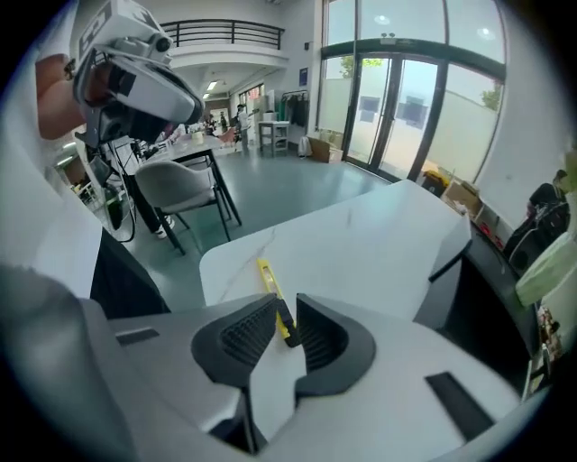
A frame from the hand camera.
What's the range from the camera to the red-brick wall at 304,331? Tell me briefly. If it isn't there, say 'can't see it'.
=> can't see it
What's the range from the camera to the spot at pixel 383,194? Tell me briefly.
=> Maybe 31.3 centimeters.
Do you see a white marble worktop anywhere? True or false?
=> true
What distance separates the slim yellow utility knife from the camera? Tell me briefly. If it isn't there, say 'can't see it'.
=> The camera is 14.9 centimeters from the slim yellow utility knife.
